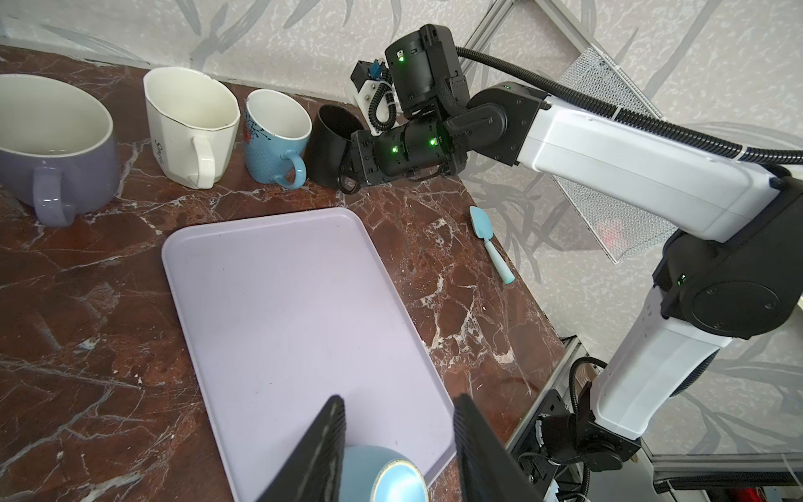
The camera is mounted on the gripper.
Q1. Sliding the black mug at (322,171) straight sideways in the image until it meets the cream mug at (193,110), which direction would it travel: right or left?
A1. Left

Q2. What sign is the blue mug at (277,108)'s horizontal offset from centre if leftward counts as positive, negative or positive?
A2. Positive

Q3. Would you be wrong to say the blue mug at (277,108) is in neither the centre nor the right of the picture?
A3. No

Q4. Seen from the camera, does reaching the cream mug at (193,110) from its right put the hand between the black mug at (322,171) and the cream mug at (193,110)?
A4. Yes

